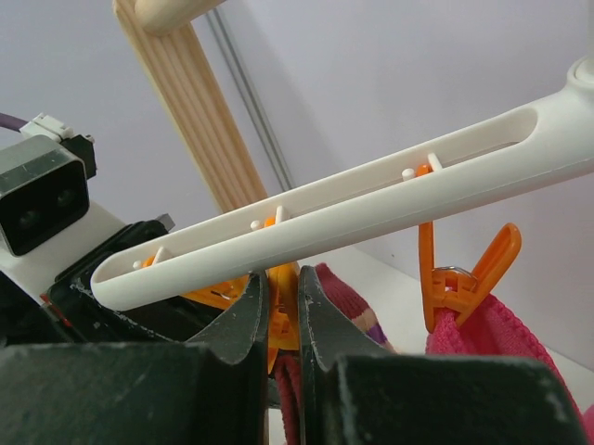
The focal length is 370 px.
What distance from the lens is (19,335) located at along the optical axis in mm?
231

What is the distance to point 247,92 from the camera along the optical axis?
2.748 ft

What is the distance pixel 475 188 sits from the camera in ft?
0.315

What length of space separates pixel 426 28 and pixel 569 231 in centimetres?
27.5

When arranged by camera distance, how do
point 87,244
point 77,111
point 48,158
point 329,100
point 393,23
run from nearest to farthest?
point 48,158 → point 87,244 → point 393,23 → point 329,100 → point 77,111

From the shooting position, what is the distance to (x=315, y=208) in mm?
123

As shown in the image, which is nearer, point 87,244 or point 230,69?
point 87,244

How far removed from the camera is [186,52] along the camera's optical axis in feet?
0.911

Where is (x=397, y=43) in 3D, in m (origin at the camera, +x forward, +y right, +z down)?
(0.443, 0.124, -0.224)

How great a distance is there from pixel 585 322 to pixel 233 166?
18.31 inches

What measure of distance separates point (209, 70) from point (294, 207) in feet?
0.710

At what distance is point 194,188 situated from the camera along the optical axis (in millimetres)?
857

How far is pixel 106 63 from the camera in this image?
0.697 meters

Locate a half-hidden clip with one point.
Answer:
[280, 324]

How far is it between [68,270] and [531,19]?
0.397m

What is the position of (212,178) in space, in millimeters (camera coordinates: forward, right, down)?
(317, -74, -41)

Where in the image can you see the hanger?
(371,211)

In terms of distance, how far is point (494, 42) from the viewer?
0.348 metres

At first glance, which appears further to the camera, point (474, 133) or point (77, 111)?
point (77, 111)
